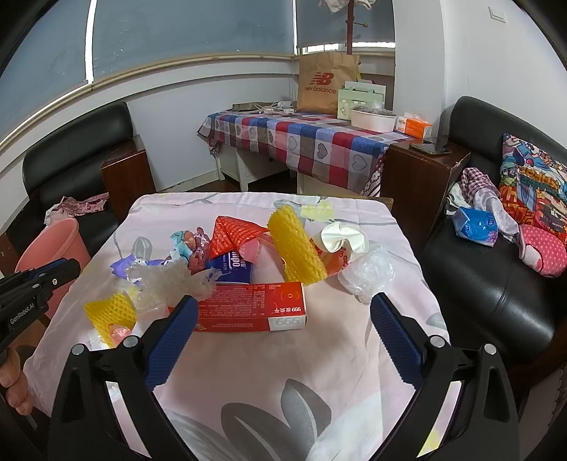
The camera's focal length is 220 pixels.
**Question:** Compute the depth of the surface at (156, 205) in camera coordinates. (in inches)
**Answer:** about 14.6 inches

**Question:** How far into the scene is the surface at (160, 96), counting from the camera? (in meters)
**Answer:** about 1.034 meters

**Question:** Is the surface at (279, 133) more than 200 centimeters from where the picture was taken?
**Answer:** no

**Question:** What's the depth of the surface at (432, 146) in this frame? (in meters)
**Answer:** about 0.499 meters

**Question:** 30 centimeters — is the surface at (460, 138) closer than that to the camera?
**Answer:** no

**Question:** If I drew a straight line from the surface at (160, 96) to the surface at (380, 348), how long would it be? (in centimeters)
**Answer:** about 159.0 centimeters

